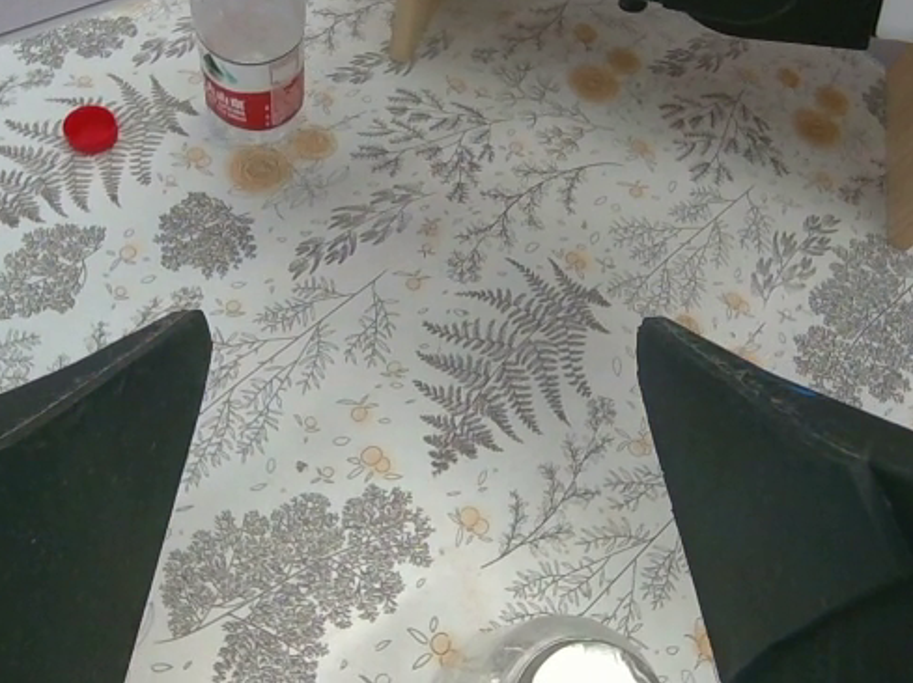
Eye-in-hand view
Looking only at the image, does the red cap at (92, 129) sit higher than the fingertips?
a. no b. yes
b. yes
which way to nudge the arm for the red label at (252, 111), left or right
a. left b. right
a. left
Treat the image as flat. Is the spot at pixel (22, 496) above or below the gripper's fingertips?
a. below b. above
a. below
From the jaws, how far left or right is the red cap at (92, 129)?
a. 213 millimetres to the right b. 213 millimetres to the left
b. 213 millimetres to the left
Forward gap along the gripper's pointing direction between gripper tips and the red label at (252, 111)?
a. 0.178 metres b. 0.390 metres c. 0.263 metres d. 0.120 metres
c. 0.263 metres
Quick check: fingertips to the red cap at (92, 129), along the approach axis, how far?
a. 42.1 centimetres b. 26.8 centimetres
b. 26.8 centimetres
